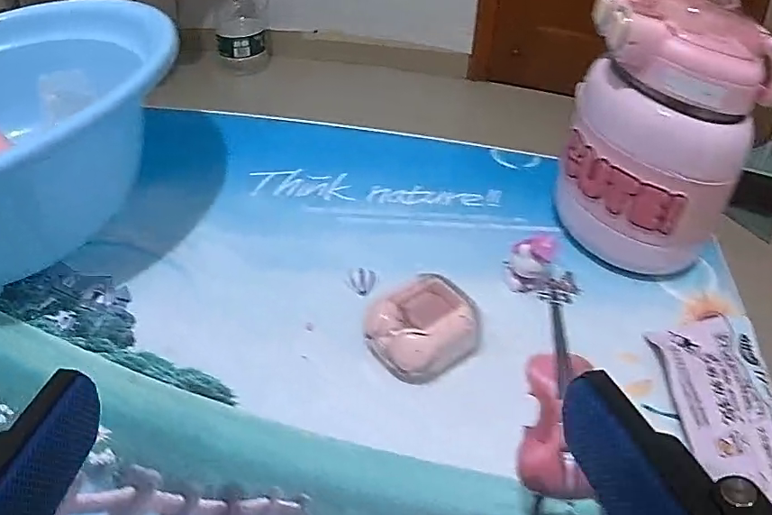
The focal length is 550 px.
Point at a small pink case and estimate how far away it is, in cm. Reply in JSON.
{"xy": [424, 327], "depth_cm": 21.8}
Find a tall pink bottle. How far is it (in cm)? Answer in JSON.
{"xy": [663, 151], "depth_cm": 22.7}
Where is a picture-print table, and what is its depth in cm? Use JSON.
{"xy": [240, 359], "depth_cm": 23.5}
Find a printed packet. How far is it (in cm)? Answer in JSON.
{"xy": [726, 404], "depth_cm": 19.2}
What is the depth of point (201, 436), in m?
0.203
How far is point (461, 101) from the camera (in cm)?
154.4
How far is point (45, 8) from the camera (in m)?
0.354
